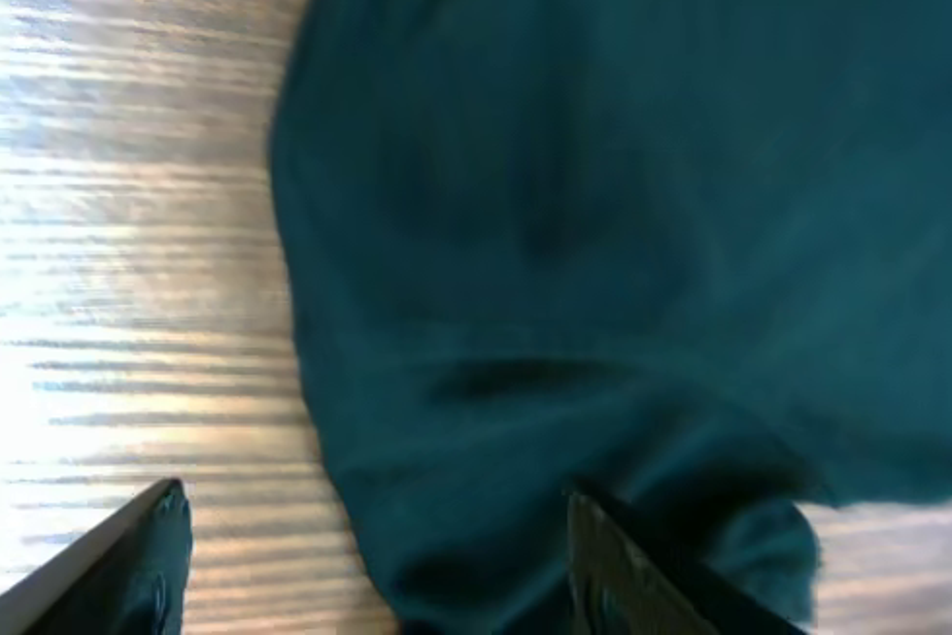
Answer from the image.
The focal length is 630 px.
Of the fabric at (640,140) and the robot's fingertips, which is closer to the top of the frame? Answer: the fabric at (640,140)
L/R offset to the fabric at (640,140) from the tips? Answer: 6.4cm to the right
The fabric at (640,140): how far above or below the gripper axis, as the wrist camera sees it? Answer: 3.6cm up
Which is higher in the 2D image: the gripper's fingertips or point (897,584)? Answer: the gripper's fingertips
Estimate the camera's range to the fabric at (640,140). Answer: 15.6cm
